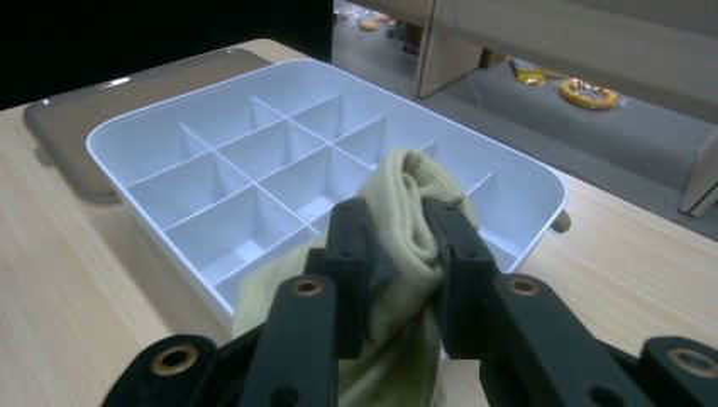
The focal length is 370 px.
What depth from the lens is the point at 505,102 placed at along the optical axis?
1.741 m

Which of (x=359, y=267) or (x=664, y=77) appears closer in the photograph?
(x=359, y=267)

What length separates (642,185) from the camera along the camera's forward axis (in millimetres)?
1324

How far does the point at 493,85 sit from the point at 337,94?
1.696m

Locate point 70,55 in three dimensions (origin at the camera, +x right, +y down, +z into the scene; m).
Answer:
(-0.606, -0.311, 0.769)

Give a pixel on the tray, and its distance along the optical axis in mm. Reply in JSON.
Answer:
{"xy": [204, 128], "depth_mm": 360}

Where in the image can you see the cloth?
[407,211]

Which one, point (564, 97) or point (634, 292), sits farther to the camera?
point (564, 97)

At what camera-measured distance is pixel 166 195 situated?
11.94 inches

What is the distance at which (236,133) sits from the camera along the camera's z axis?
387 mm

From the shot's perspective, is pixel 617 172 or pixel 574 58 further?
pixel 617 172

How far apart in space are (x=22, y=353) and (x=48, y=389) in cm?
3.6

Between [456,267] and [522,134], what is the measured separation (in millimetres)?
1647

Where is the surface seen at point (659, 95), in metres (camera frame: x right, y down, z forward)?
(0.879, -0.313, 1.065)

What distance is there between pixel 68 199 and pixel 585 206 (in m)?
0.504

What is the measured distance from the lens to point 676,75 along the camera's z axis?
1005mm

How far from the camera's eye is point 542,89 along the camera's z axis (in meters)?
1.862

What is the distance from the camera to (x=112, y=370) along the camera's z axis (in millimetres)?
236

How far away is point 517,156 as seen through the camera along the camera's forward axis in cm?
29.0
